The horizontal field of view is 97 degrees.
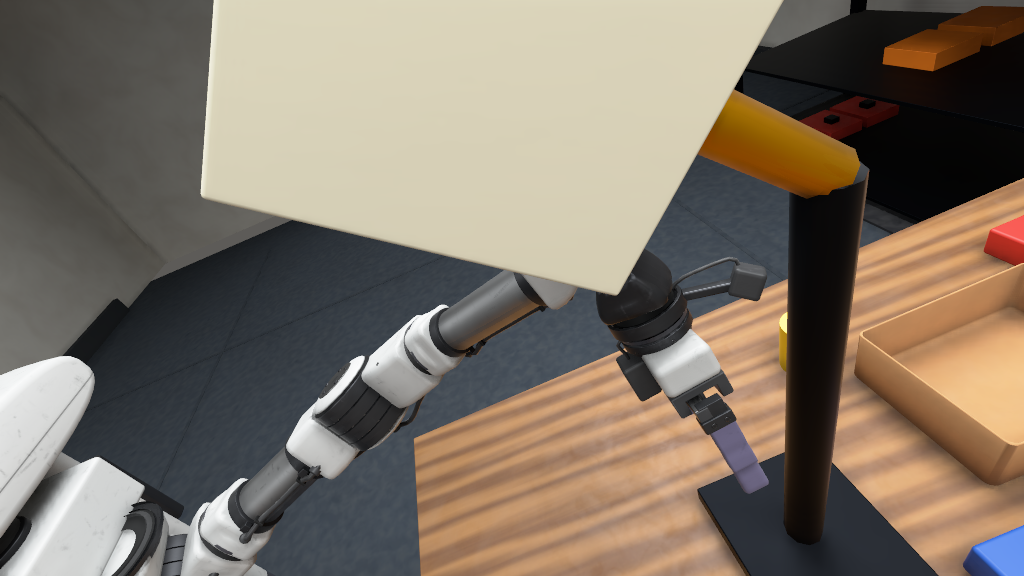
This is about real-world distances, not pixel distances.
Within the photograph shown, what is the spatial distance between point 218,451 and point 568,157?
9.512ft

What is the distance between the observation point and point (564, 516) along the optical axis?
681mm

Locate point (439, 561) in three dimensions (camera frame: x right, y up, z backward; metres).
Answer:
(-0.110, -0.414, -0.693)

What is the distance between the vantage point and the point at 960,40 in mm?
1803

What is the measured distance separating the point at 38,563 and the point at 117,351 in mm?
4468

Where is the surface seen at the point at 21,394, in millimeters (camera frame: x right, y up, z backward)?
(-557, -121, -520)

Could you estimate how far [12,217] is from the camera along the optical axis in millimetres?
3889

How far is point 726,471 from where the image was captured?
25.70 inches

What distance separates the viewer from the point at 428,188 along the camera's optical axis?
0.16 m

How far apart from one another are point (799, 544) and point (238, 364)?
3.31m

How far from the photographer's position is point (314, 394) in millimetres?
2520

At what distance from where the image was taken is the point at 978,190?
6.376ft

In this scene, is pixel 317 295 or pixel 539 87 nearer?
pixel 539 87

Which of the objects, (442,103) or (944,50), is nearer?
(442,103)

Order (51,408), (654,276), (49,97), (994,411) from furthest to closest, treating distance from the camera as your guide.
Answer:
(49,97) → (994,411) → (51,408) → (654,276)

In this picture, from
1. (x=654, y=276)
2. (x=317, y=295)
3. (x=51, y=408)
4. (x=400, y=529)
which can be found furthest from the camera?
(x=317, y=295)

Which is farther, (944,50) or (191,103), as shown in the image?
(191,103)

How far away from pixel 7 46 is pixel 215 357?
368.6cm

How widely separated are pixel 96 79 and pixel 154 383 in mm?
3211

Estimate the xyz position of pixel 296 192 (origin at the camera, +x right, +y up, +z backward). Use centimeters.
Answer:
(-7.0, 3.1, -14.9)

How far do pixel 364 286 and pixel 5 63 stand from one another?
415.5 cm

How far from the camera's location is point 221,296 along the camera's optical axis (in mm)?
4049

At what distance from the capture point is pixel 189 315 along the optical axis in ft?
13.00
